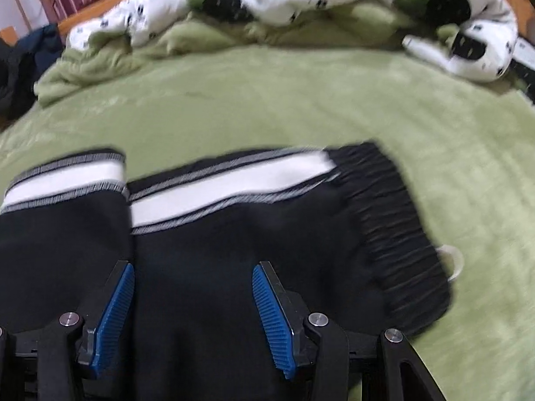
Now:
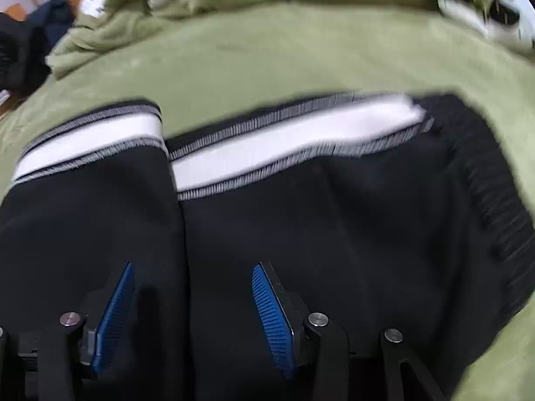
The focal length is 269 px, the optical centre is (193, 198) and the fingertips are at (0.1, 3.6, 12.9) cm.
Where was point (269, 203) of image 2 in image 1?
[199, 238]
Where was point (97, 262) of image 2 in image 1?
[68, 279]
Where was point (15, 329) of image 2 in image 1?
[11, 331]
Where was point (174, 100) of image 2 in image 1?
[140, 145]
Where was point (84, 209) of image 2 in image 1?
[60, 238]
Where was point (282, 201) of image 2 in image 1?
[208, 237]
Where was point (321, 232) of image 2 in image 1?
[235, 262]
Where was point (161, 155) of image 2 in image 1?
[121, 198]
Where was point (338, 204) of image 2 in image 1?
[251, 241]
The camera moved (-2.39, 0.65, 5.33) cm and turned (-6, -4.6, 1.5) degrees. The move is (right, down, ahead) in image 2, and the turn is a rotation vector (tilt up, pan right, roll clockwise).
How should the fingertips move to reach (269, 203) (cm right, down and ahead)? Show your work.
Same point in image 1: (199, 238)
Lens distortion: small
With the camera's turn undone = (199, 238) rotated by (6, 4.6, -1.5) degrees = (221, 209)
Disparity in x = 221 - 269 = -48 px
Pixels from centre = 221 - 193 = 28 px
Depth = (focal length * move right - pixels from centre * move ahead) / disparity = (269 * (-2.39) - 28 * 5.33) / (-48) = (-642.91 - 149.24) / (-48) = -792.15 / (-48) = 16.5 cm
Right of the camera = (x - centre x) * depth / focal length = (269 - 193) * 16.5 / 269 = 4.7 cm
Down from the camera = (y - centre y) * depth / focal length = (203 - 198) * 16.5 / 269 = 0.3 cm
Offset = (right, down, depth) - fingertips = (4.7, 0.3, 16.5) - (0.1, 3.6, 12.9) = (4.6, -3.3, 3.6) cm
Between the fingers? no
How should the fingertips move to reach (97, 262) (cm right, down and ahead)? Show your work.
Same point in image 1: (68, 279)
Lens distortion: too large to triangulate
Depth: about 16.0 cm
Right of the camera: about -6.1 cm
Down from the camera: about 4.1 cm
Offset = (right, down, depth) - fingertips = (-6.1, 4.1, 16.0) - (0.1, 3.6, 12.9) = (-6.2, 0.5, 3.1) cm
Between the fingers? no
